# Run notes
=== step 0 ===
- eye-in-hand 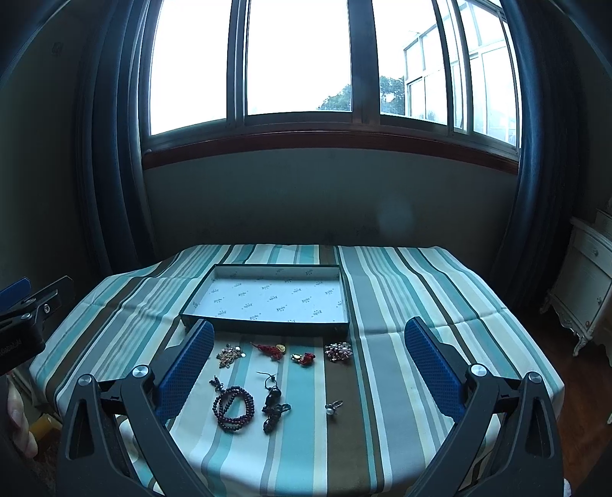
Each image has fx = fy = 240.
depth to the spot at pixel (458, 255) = 106 centimeters
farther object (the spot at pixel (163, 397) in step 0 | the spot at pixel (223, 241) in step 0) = The spot at pixel (223, 241) in step 0
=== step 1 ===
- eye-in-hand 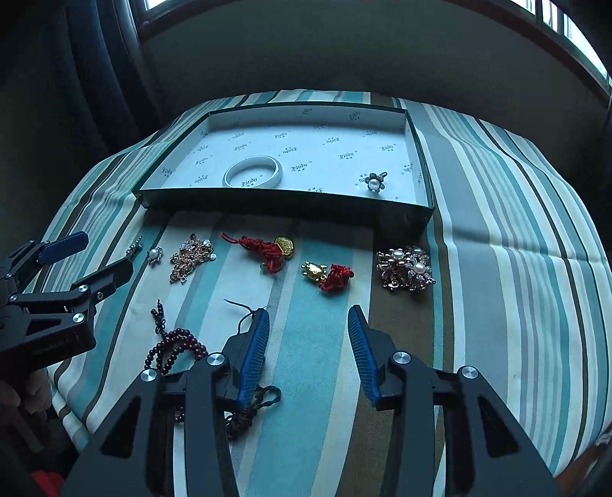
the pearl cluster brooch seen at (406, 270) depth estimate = 16 centimeters
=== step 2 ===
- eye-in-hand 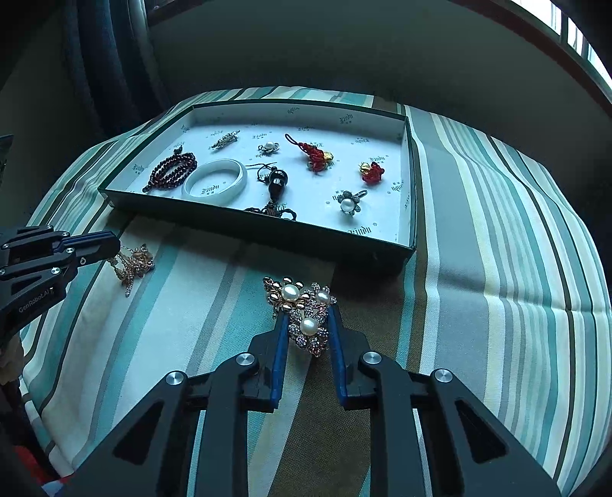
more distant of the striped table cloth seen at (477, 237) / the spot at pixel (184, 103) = The spot at pixel (184, 103)
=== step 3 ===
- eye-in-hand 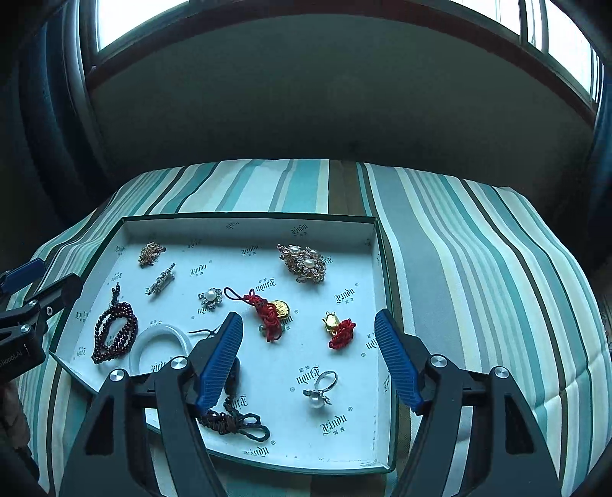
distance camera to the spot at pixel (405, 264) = 23 centimeters
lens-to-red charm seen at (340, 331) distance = 17 centimeters
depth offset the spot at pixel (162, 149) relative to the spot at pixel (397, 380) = 53 centimeters
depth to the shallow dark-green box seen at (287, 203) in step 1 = 19 centimeters
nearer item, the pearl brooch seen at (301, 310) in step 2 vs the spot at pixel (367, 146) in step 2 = The pearl brooch seen at (301, 310) in step 2
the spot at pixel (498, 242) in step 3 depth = 25 centimeters
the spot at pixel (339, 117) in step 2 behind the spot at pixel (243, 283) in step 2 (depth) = 10 centimeters
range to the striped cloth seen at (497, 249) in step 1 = 17 centimeters
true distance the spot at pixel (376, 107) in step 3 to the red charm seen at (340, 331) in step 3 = 57 centimeters
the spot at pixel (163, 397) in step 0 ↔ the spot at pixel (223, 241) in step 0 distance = 105 centimeters
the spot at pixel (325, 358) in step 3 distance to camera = 17 centimeters
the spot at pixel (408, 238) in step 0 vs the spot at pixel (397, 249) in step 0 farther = The spot at pixel (408, 238) in step 0
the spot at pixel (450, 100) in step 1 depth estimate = 54 centimeters
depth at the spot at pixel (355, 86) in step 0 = 85 centimeters
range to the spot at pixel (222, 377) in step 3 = 8 centimeters
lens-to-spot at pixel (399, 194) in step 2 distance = 20 centimeters
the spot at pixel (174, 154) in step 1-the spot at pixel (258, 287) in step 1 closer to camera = The spot at pixel (258, 287) in step 1
